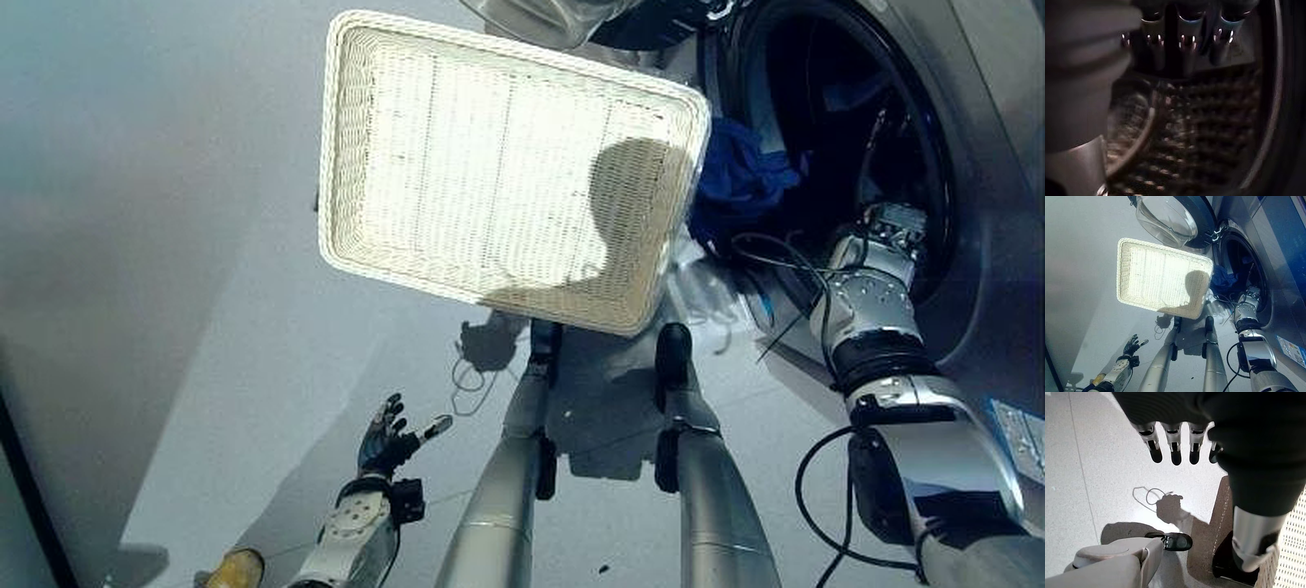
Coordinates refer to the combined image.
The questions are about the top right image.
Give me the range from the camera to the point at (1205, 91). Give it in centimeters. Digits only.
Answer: 18
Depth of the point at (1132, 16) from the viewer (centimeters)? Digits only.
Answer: 6
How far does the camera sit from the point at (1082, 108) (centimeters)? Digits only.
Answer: 6
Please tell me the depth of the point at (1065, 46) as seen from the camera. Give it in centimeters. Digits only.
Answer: 5
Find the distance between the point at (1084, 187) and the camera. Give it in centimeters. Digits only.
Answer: 8
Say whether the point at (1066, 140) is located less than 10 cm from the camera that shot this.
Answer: yes
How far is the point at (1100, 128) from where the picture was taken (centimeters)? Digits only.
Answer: 7
